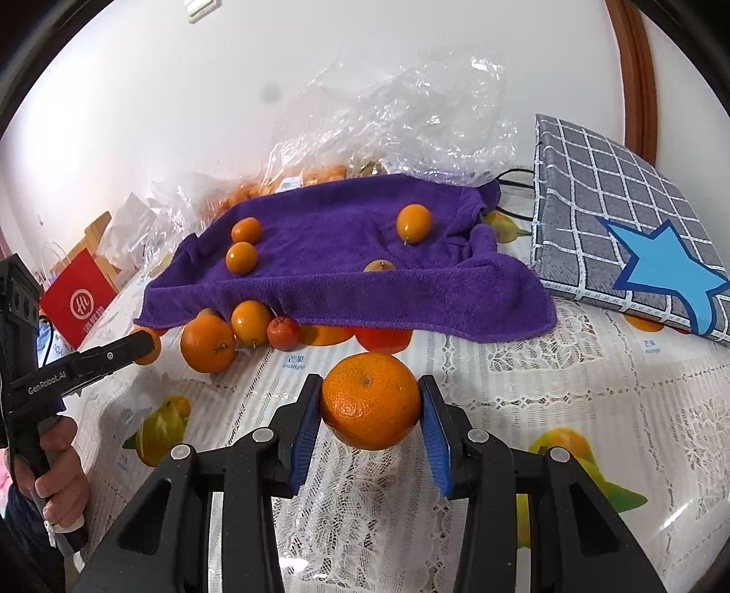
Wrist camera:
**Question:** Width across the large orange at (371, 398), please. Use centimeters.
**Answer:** 3.7 centimeters

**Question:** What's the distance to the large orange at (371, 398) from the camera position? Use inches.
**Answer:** 3.7 inches

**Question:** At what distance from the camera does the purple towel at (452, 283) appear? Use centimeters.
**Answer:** 15.5 centimeters

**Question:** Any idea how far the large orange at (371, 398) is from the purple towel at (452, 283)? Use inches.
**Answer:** 3.5 inches

